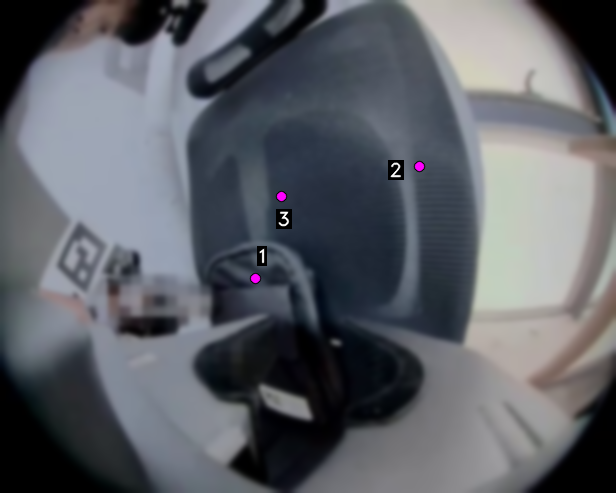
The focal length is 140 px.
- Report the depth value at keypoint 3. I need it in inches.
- Approximately 6.1 inches.
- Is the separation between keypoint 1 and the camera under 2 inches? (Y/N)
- N.
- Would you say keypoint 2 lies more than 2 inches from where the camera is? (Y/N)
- Y.
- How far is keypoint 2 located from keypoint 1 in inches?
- Approximately 6.7 inches.
